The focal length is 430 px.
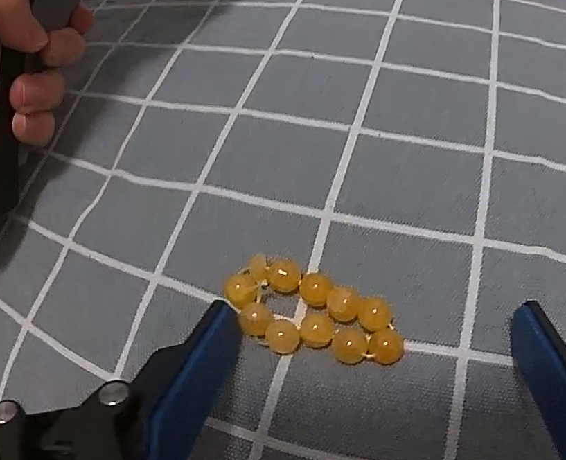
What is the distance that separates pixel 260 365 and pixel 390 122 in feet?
0.321

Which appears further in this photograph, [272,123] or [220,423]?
[272,123]

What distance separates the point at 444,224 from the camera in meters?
0.130

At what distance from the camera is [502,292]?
11.6 centimetres

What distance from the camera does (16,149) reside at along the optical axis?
0.156 meters

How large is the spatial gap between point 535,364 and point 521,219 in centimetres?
5.6

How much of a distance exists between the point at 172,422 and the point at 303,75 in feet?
0.469

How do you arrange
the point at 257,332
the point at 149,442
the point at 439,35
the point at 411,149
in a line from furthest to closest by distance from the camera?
the point at 439,35 > the point at 411,149 > the point at 257,332 > the point at 149,442

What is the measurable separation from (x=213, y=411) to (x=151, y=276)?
0.050 metres

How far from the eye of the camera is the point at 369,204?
0.455ft

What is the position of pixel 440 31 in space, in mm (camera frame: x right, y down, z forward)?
(70, -92, 172)

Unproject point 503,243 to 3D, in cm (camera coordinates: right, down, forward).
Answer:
(7.0, 0.5, 12.3)

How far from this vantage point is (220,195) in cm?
15.2

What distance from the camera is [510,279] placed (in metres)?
0.117

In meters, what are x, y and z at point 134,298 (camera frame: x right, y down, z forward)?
(-0.051, 0.023, 0.139)

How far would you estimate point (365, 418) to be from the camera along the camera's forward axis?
4.21 inches

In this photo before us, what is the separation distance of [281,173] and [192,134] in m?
0.045

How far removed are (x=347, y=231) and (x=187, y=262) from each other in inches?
2.14

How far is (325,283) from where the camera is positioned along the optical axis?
0.126 metres

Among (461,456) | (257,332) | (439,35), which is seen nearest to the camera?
(461,456)

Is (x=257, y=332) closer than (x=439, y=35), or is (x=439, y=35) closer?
(x=257, y=332)

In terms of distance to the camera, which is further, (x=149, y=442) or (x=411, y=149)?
(x=411, y=149)

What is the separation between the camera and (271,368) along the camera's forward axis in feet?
0.390
